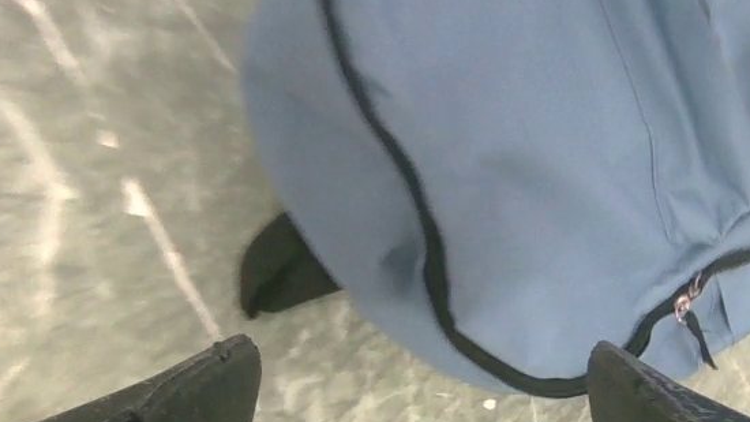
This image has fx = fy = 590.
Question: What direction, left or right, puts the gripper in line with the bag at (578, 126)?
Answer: right

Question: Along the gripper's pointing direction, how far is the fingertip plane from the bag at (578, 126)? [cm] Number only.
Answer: 14.6

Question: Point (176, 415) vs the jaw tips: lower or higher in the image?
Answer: lower

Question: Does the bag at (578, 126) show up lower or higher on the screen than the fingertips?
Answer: higher

